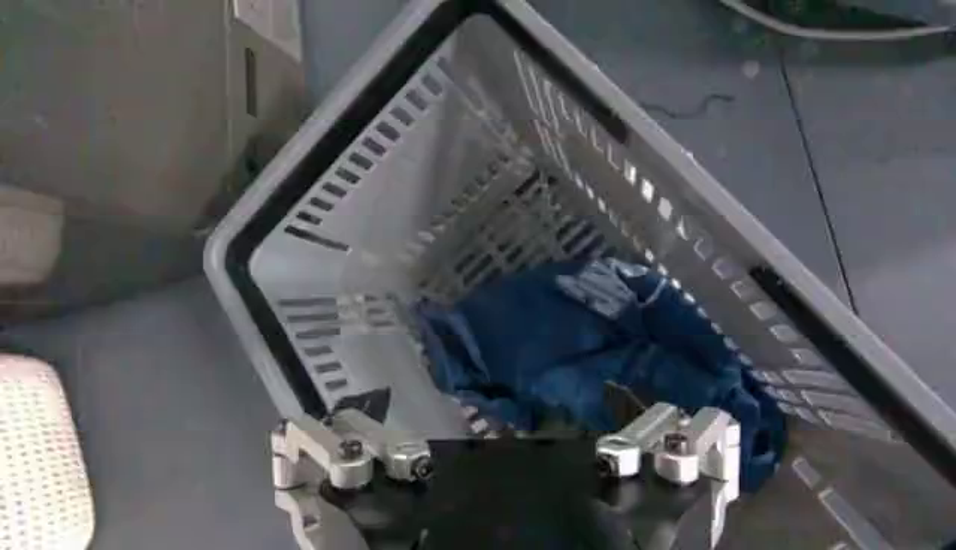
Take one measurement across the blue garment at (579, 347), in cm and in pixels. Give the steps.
True size: about 45.7 cm
Opposite edges: (419, 304), (771, 399)
Apparent size = sqrt((771 - 419)^2 + (399 - 304)^2) = 365 px
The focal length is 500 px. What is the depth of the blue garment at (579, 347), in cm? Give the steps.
Distance = focal length * true size / apparent size = 500 * 45.7 / 365 = 62.6 cm
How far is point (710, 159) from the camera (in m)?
0.61
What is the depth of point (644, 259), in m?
0.58
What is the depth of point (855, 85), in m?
0.57
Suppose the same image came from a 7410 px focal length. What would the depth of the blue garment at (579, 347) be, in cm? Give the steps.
Distance = focal length * true size / apparent size = 7410 * 45.7 / 365 = 927.8 cm
